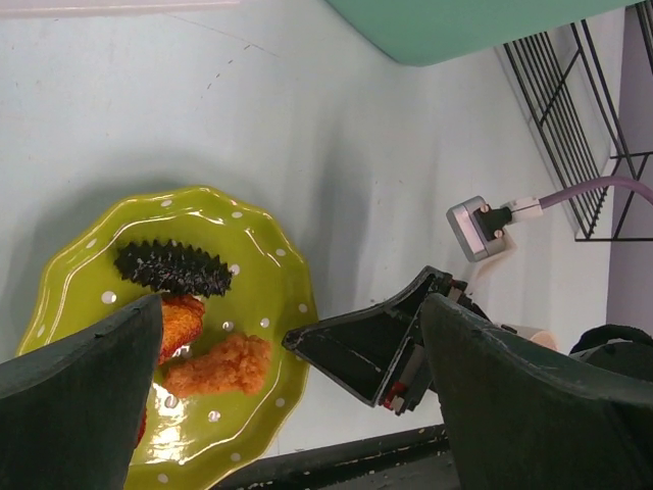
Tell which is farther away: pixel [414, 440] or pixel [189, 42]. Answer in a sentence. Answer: The farther one is pixel [414, 440].
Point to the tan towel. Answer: This image doesn't seem to have a tan towel in it.
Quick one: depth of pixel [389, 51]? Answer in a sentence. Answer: The depth is 0.402 m.
